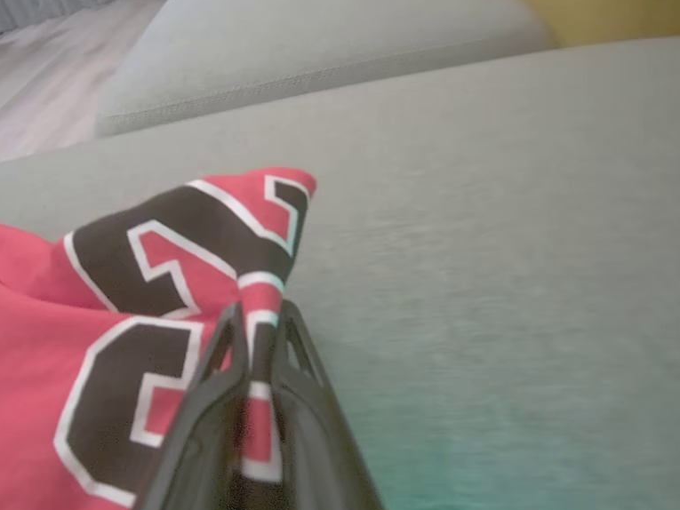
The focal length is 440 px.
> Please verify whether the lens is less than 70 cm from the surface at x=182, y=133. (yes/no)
yes
